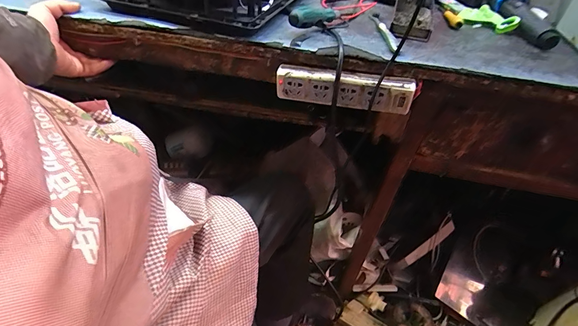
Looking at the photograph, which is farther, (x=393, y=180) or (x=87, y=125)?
(x=393, y=180)

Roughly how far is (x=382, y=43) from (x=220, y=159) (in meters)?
0.93

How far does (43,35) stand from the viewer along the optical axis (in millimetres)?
497

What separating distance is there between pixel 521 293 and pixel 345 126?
0.78 metres

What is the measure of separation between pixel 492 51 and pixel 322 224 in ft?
1.71

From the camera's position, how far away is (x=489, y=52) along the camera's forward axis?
1.719 feet

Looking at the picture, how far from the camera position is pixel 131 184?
307mm

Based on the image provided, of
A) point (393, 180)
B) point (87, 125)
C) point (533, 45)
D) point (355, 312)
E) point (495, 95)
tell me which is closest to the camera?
point (87, 125)

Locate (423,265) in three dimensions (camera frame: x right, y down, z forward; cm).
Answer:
(41.4, 31.3, 101.4)

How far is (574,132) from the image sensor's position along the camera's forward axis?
0.53m

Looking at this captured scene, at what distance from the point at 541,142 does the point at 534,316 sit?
636 mm

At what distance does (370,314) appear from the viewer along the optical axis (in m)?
0.97

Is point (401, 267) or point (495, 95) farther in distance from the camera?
point (401, 267)

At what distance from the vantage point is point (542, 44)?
55.3cm

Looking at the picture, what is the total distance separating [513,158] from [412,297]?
1.832ft

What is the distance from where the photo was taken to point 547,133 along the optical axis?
0.54 meters

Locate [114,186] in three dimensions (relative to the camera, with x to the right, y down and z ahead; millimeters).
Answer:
(-152, 20, 287)

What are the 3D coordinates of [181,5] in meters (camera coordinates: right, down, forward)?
(-0.179, -0.261, 0.549)

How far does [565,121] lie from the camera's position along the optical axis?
512mm

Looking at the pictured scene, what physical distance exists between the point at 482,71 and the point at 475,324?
0.81m

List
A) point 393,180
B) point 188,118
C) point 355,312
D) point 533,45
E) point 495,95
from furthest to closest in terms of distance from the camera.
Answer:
1. point 188,118
2. point 355,312
3. point 393,180
4. point 533,45
5. point 495,95

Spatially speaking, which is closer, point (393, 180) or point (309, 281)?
point (393, 180)

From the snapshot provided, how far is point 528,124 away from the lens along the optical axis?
1.763 ft
